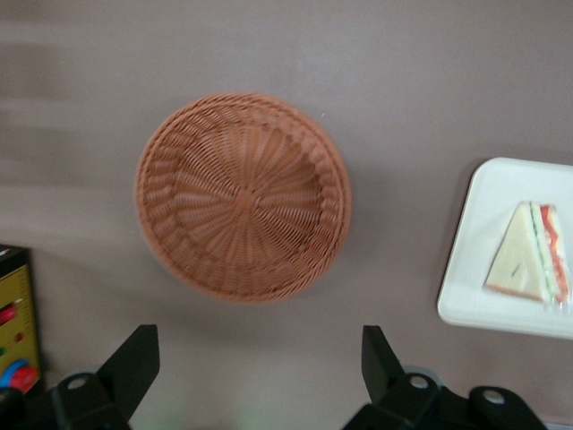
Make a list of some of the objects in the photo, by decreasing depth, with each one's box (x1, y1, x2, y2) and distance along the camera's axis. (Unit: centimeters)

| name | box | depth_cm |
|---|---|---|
| yellow black box | [0, 245, 43, 394] | 56.7 |
| sandwich wedge | [485, 202, 570, 305] | 52.3 |
| brown wicker basket | [136, 93, 351, 302] | 51.0 |
| white rectangular plate | [438, 158, 573, 339] | 49.2 |

